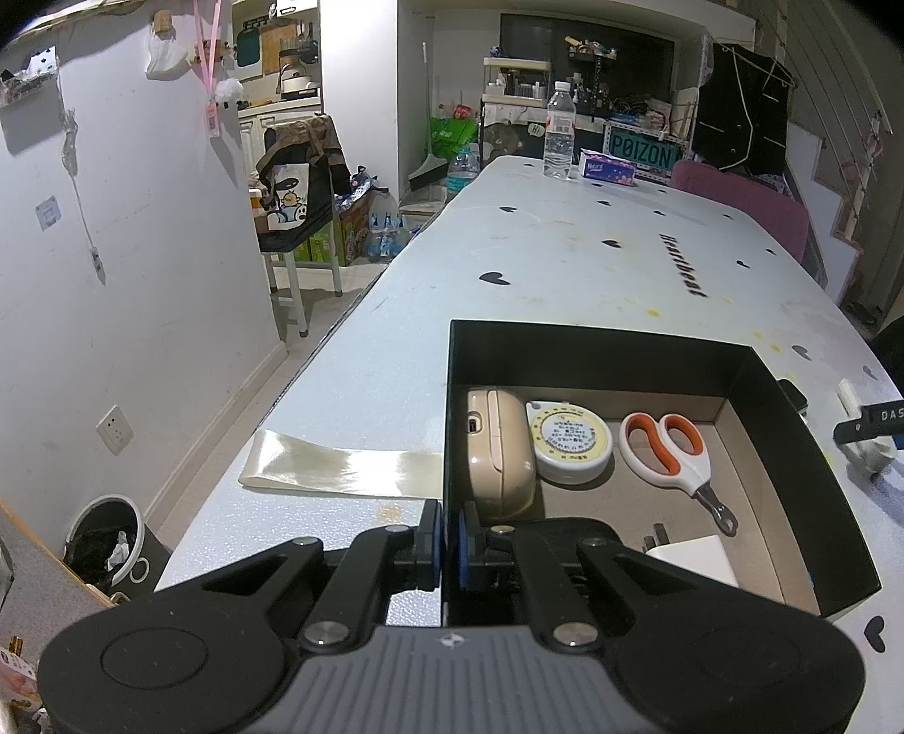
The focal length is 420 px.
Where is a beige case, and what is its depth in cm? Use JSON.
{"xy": [500, 449], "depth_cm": 18.9}
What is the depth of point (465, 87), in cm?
186.3
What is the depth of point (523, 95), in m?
1.579
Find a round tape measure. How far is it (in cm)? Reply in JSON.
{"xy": [572, 442], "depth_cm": 22.5}
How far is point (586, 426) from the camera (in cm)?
23.4
